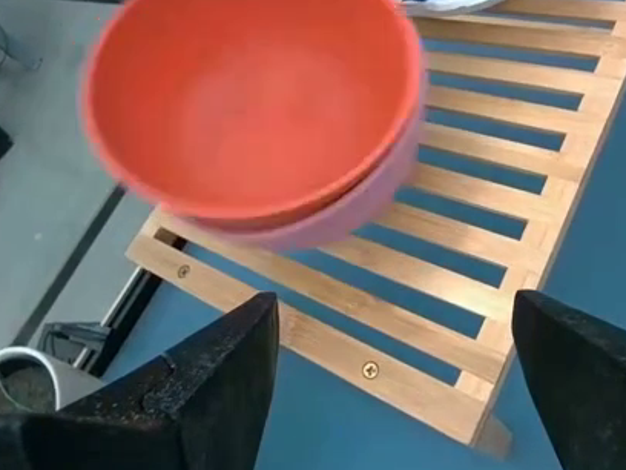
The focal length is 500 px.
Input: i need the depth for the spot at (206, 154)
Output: I'd estimate 270 mm.
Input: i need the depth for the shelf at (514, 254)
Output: I'd estimate 239 mm.
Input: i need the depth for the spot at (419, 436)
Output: I'd estimate 385 mm.
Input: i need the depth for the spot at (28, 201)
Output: I'd estimate 2236 mm.
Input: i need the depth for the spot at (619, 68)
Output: I'd estimate 255 mm.
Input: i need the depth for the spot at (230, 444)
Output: I'd estimate 77 mm.
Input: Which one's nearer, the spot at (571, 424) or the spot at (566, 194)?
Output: That's the spot at (571, 424).
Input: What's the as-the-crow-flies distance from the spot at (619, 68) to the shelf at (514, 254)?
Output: ~121 mm
